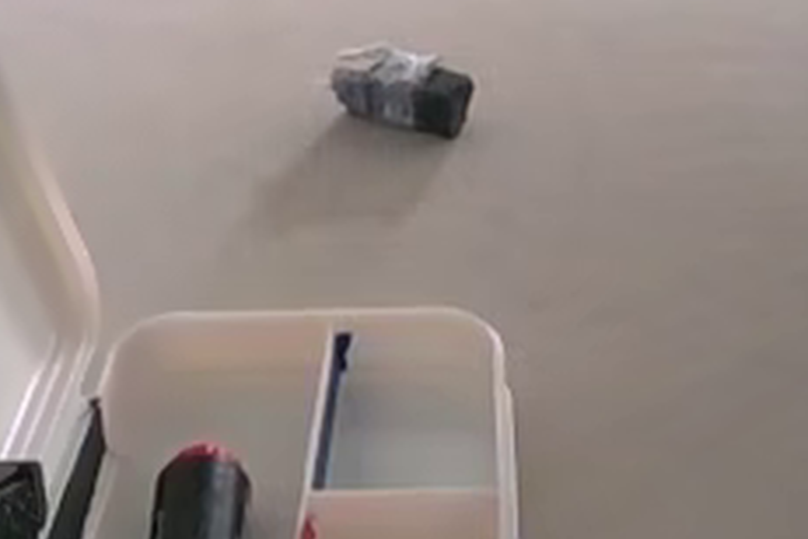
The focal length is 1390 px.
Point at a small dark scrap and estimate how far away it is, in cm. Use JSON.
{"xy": [390, 85], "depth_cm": 37.6}
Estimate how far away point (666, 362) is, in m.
0.294
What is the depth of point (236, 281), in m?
0.326
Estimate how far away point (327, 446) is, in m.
0.270
